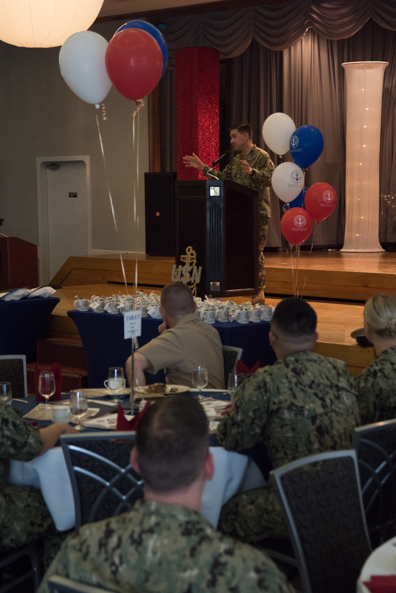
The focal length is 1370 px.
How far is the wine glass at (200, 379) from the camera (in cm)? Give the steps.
Opposite edges: (197, 366), (200, 395)
Actual size ≈ 11.7 cm
Size in the image = √((200 − 197)² + (395 − 366)²) = 29 px
Depth = focal length × actual size / size in the image = 1370 × 11.7 / 29 = 552.7 cm
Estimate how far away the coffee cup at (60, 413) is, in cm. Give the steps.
Opposite edges: (60, 405), (60, 422)
Actual size ≈ 6.6 cm
Size in the image = 422 − 405 = 17 px
Depth = focal length × actual size / size in the image = 1370 × 6.6 / 17 = 531.9 cm
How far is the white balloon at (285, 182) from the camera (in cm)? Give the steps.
Opposite edges: (287, 161), (287, 202)
Actual size ≈ 32.9 cm
Size in the image = 202 − 161 = 41 px
Depth = focal length × actual size / size in the image = 1370 × 32.9 / 41 = 1099.3 cm
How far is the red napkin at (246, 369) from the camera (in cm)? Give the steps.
Opposite edges: (236, 366), (259, 367)
Actual size ≈ 10.1 cm
Size in the image = √((259 − 236)² + (367 − 366)²) = 23 px
Depth = focal length × actual size / size in the image = 1370 × 10.1 / 23 = 601.6 cm
